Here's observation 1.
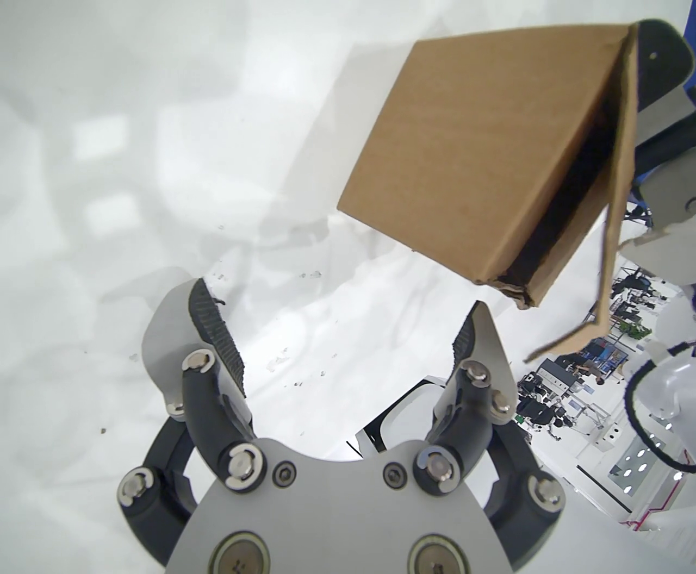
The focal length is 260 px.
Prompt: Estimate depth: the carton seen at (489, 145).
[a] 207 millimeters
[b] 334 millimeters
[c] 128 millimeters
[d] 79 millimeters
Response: d

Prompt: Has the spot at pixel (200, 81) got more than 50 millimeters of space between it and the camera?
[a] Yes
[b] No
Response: a

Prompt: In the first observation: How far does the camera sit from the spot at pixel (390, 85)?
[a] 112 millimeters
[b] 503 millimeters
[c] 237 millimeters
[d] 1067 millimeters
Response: a

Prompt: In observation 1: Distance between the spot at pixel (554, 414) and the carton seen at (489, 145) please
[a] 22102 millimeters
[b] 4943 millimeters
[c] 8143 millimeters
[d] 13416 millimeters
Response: c

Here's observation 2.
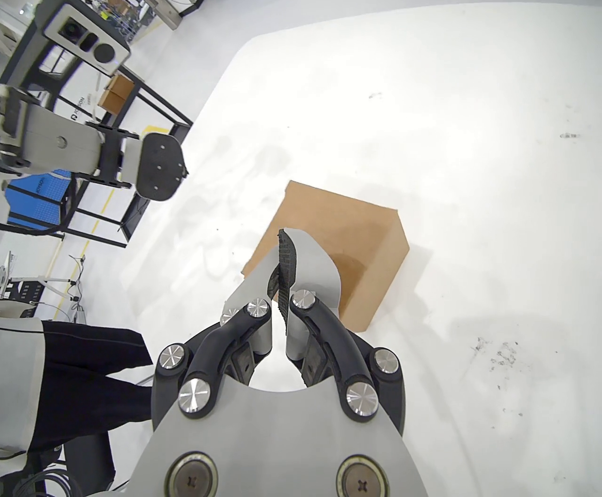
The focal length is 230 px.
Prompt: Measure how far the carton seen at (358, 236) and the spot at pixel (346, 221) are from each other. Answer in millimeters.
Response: 12 millimeters

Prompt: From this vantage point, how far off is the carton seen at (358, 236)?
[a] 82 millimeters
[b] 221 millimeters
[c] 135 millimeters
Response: c

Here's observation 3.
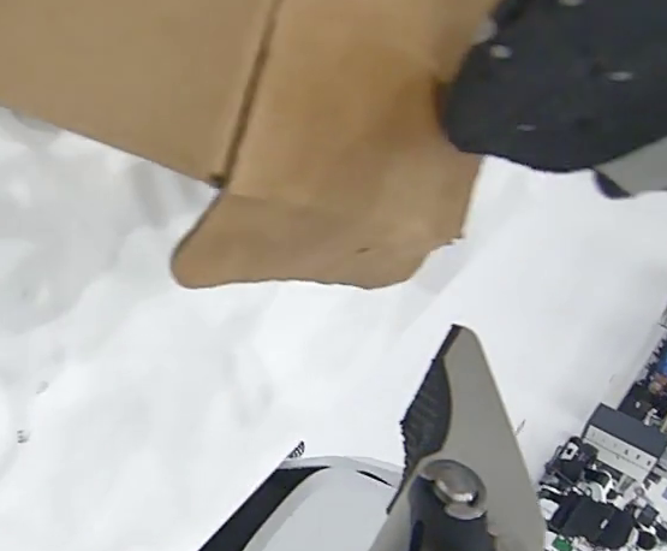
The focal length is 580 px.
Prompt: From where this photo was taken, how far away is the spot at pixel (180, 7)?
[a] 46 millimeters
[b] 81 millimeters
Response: b

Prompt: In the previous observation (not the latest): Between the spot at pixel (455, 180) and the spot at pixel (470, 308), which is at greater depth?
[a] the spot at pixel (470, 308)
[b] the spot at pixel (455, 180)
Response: b

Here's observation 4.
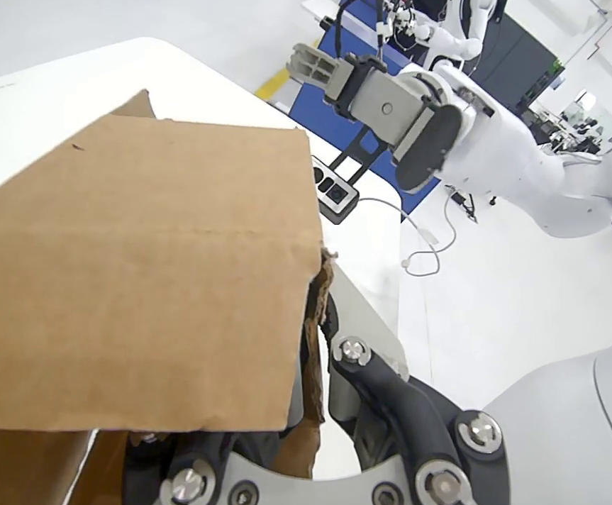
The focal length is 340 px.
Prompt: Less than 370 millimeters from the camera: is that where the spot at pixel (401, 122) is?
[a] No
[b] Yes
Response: b

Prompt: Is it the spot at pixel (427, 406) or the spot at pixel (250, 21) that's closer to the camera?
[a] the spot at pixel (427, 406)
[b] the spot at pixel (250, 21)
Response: a

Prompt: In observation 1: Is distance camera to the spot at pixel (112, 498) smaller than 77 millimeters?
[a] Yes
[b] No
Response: b

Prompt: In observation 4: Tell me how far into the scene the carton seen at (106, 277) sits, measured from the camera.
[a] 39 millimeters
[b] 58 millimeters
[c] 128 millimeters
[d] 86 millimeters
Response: b

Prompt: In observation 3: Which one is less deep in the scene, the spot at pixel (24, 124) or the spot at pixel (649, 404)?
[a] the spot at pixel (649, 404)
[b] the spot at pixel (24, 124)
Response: b

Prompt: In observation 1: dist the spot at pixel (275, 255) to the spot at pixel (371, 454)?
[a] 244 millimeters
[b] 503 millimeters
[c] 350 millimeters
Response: b

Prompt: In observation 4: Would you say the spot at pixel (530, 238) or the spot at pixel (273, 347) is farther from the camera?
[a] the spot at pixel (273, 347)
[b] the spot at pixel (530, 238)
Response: b

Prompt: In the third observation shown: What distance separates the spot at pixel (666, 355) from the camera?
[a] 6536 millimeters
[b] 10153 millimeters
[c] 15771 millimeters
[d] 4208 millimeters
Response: a

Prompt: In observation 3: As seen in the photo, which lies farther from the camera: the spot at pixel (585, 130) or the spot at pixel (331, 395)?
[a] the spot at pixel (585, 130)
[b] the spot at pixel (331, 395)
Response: b

